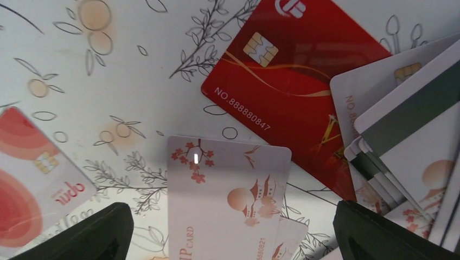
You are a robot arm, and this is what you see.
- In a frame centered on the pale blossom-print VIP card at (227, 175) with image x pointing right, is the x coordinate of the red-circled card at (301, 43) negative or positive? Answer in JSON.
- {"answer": "positive"}
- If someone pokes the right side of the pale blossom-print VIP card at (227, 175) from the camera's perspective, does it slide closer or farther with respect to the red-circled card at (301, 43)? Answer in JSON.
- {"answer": "farther"}
